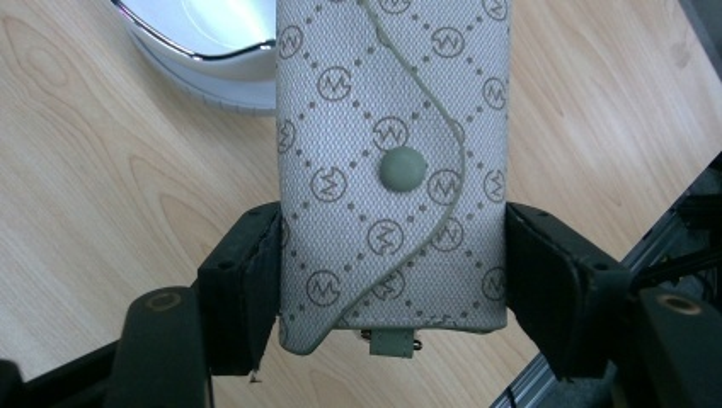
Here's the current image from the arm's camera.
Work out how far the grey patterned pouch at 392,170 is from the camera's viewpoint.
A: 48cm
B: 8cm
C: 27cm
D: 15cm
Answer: B: 8cm
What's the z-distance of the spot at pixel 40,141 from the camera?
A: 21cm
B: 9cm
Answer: A: 21cm
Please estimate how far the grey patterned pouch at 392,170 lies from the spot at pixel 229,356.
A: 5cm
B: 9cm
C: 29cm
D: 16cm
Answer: A: 5cm
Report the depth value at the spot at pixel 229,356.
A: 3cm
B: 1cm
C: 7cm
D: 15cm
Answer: C: 7cm
